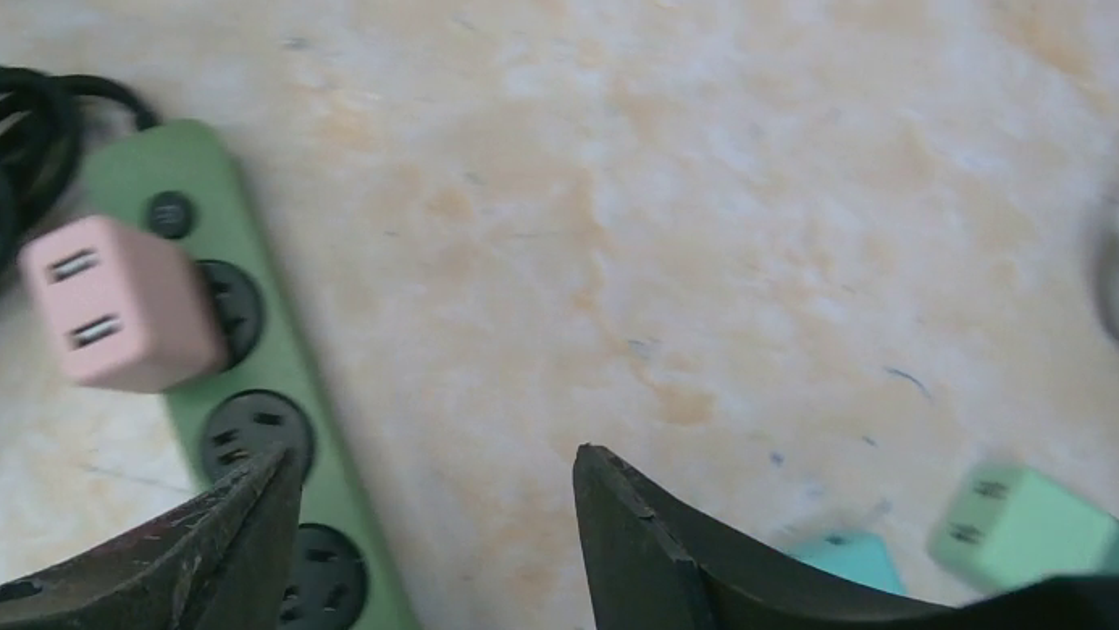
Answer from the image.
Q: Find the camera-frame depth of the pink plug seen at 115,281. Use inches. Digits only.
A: 6.7
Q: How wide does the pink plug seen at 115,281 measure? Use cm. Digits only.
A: 4.5
